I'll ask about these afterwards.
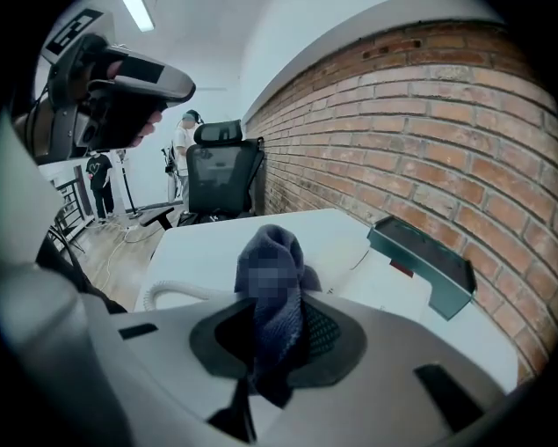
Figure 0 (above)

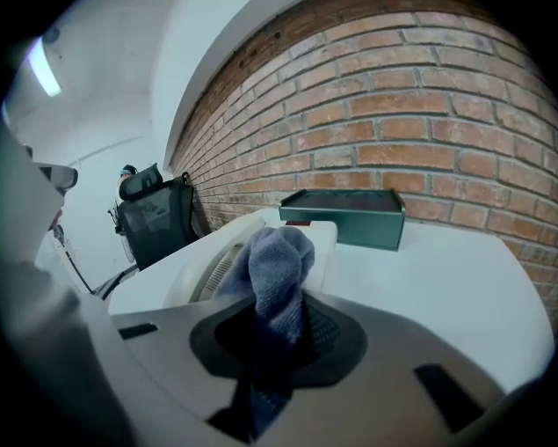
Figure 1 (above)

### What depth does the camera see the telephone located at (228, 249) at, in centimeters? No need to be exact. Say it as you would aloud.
Fifteen centimetres

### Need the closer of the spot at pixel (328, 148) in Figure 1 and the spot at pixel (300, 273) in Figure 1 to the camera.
The spot at pixel (300, 273) in Figure 1

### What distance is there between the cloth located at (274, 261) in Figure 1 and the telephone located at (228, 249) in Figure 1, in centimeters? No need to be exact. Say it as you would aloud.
Nine centimetres

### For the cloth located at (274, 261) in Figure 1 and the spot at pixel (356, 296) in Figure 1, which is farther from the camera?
The spot at pixel (356, 296) in Figure 1

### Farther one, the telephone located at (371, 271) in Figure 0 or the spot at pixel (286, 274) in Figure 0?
The telephone located at (371, 271) in Figure 0

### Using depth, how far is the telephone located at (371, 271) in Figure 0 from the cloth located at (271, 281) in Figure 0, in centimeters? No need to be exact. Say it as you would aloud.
Fifteen centimetres

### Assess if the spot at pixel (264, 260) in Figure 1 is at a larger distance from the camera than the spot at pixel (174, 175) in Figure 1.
No

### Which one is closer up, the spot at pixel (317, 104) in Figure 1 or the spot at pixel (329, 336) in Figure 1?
The spot at pixel (329, 336) in Figure 1

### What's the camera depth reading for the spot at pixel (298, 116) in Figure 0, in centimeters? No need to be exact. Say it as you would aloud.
Sixty-seven centimetres

